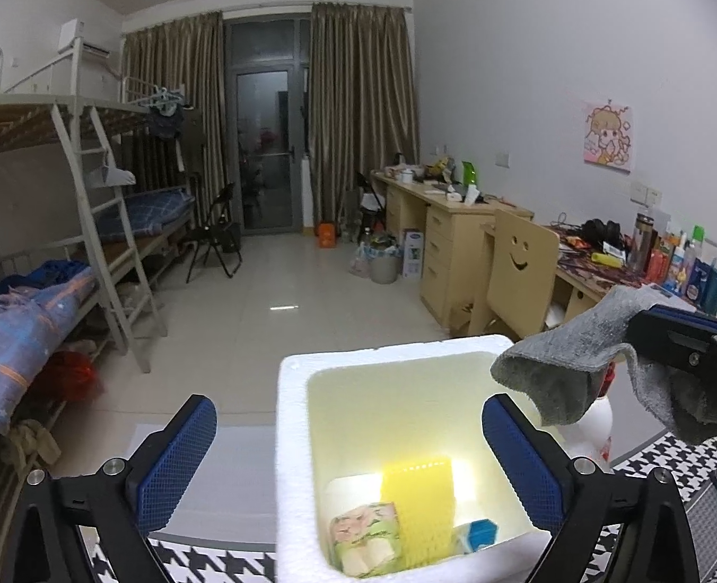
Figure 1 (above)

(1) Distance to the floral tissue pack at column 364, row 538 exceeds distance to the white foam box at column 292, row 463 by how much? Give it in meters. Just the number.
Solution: 0.036
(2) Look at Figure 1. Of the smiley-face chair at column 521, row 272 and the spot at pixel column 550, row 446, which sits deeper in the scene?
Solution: smiley-face chair at column 521, row 272
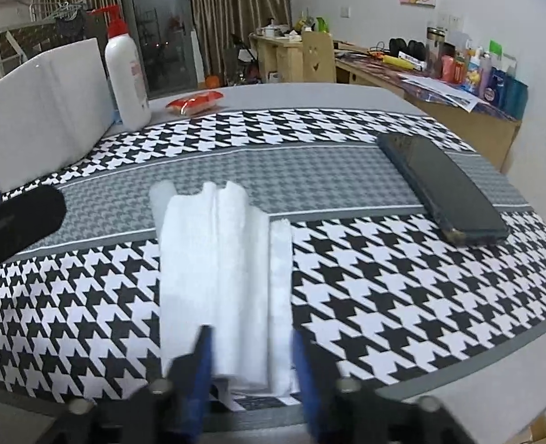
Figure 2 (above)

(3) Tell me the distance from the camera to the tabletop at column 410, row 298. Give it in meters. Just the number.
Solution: 0.142
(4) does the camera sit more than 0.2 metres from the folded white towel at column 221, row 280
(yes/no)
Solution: No.
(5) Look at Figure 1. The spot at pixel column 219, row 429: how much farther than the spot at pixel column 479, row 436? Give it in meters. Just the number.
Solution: 0.092
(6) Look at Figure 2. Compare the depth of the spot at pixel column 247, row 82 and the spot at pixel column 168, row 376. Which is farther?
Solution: spot at pixel column 247, row 82
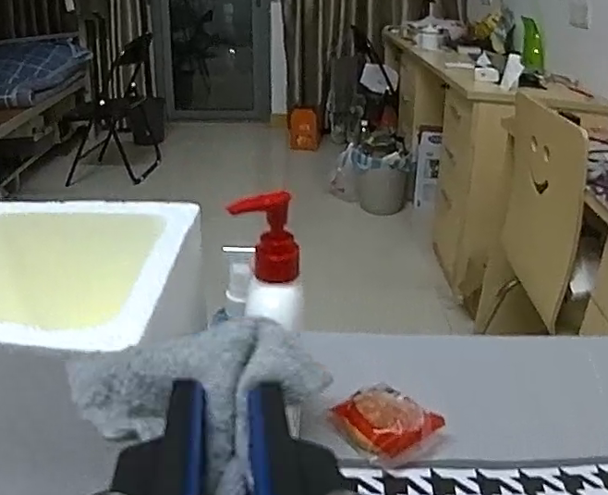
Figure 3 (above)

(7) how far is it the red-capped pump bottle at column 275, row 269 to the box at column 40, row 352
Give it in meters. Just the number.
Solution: 0.144
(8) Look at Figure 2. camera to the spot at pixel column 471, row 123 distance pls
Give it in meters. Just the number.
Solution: 0.614
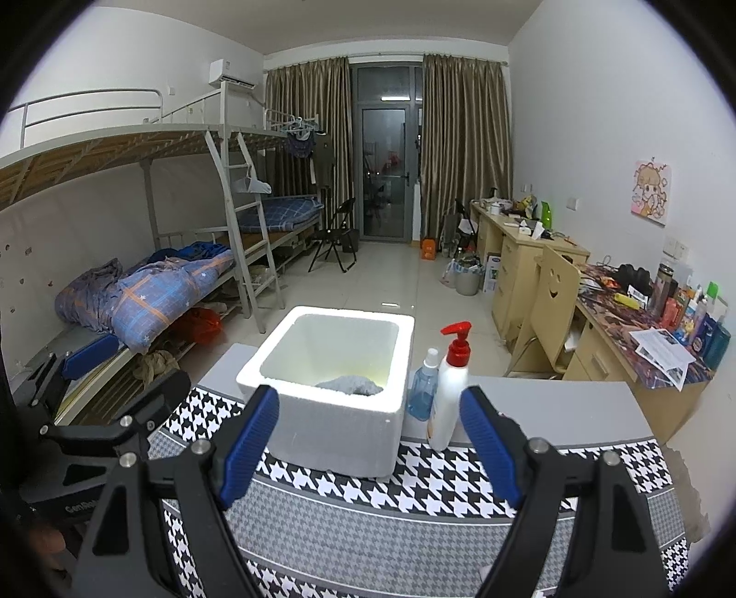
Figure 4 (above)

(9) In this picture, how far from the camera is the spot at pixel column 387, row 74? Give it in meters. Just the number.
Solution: 2.784
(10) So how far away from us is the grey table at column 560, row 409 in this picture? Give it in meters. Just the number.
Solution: 0.410
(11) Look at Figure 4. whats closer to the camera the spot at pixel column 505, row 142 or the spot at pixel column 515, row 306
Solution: spot at pixel column 515, row 306
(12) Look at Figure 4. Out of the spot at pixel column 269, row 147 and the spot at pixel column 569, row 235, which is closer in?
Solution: spot at pixel column 569, row 235
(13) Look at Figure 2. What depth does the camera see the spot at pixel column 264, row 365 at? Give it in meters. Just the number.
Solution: 0.107
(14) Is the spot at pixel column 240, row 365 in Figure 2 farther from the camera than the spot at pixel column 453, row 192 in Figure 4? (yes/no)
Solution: No.
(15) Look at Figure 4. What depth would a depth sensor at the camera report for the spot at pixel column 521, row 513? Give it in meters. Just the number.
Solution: 0.051
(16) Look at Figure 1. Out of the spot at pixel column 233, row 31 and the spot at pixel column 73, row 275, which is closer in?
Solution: spot at pixel column 73, row 275
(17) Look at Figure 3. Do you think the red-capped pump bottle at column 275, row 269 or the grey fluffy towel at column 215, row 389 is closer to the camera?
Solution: grey fluffy towel
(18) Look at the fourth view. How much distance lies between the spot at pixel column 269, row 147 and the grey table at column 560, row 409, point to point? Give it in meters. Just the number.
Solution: 3.913
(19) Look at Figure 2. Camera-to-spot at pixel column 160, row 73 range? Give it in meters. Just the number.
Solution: 3.281
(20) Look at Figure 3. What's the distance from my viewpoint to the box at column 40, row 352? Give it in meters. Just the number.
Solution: 0.252
